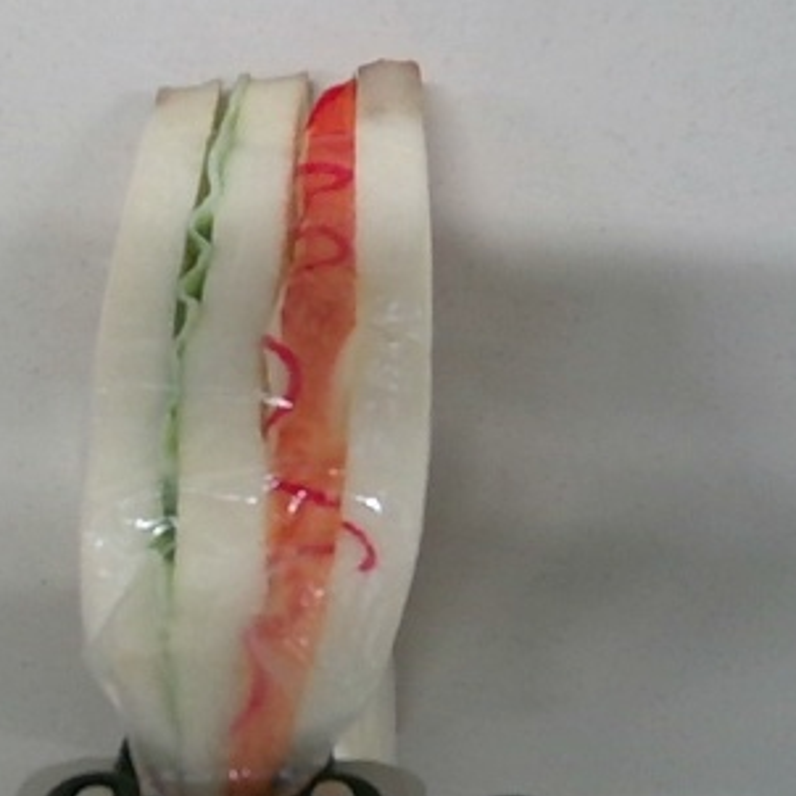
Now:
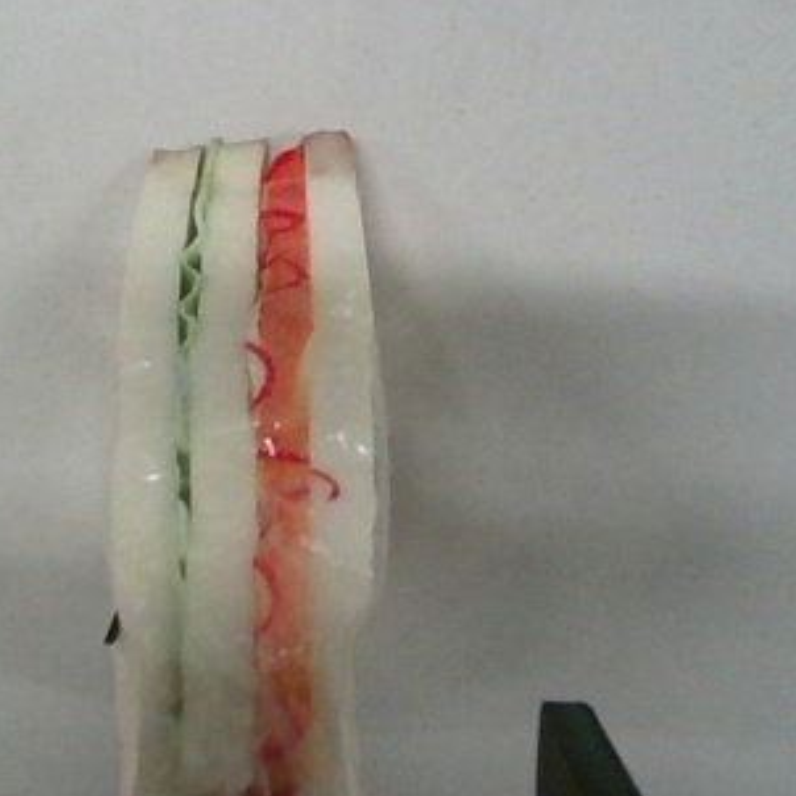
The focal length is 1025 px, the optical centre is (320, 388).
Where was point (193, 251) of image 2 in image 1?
[204, 214]
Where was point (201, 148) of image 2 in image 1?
[220, 86]
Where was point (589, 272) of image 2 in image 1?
[700, 242]
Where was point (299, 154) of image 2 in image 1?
[350, 91]
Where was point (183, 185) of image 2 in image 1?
[195, 133]
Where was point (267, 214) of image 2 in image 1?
[304, 169]
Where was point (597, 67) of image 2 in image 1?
out of view
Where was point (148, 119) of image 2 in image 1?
[156, 54]
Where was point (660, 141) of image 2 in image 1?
[794, 76]
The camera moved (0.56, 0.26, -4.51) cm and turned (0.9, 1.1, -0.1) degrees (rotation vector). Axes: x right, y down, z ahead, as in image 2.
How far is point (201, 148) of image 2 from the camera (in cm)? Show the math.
Same point in image 1: (220, 86)
Lens distortion: small
Without the rotation = (220, 86) rotated by (-0.9, -1.1, 0.1) degrees = (201, 103)
Shift in y = 103 - 148 = -45 px
Pixels from centre = 103 - 388 = -285 px
Depth = (focal length * move down - pixels from centre * move ahead) / shift = (1025 * 0.26 - (-285) * (-4.51)) / (-45) = (266.5 - 1285.35) / (-45) = -1018.85 / (-45) = 22.6 cm
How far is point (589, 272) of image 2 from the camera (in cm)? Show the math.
Same point in image 1: (700, 242)
Lens distortion: small
Without the rotation = (700, 242) rotated by (-0.9, -1.1, 0.1) degrees = (677, 260)
Shift in x = 677 - 589 = 88 px
Pixels from centre = 677 - 320 = 357 px
Depth = (focal length * move right - pixels from centre * move ahead) / shift = (1025 * 0.56 - 357 * (-4.51)) / 88 = (574 - (-1610.07)) / 88 = 2184.07 / 88 = 24.8 cm
